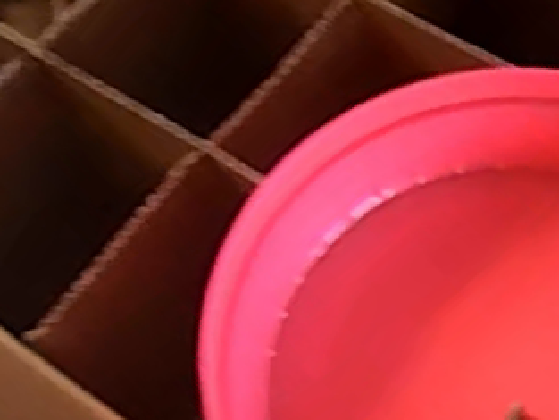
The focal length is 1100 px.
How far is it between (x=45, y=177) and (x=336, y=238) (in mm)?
160

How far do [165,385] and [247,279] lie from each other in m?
0.105

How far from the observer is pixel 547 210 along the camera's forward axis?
1.488 ft

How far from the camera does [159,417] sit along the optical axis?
518 mm

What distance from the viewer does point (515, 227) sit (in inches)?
17.82

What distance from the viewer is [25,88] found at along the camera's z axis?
0.519m

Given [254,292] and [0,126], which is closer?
[254,292]

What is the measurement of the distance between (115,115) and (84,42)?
0.150 ft

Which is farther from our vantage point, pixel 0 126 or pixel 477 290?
pixel 0 126

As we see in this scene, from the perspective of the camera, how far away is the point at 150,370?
19.86 inches

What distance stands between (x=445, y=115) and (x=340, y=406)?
12.6 cm

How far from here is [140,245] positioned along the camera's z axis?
1.587ft

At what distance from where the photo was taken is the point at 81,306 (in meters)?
0.476

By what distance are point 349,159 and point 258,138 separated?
0.079m

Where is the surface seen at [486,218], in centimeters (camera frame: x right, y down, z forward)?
(8.6, 0.4, 45.5)

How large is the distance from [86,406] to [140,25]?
0.200 metres

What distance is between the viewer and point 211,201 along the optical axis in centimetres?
49.1

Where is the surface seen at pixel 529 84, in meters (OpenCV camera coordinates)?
(0.100, -0.050, 0.441)

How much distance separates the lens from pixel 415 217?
46.2 centimetres

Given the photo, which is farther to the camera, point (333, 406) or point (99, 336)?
point (99, 336)

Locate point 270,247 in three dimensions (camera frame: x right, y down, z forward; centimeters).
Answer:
(-0.3, 1.5, 43.9)
